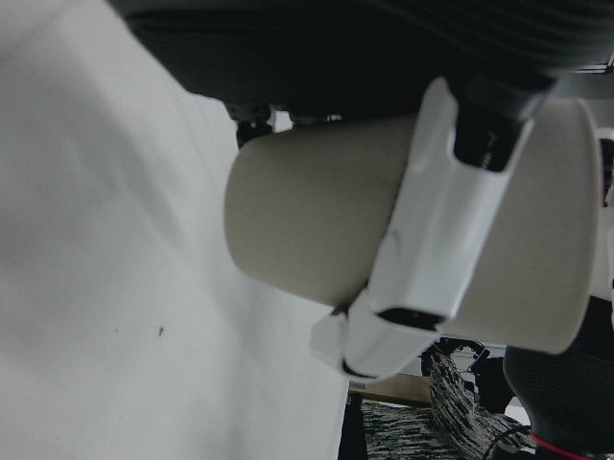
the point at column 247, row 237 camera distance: 4.8 inches.
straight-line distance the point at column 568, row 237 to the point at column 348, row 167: 2.0 inches.
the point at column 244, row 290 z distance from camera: 19.2 inches.
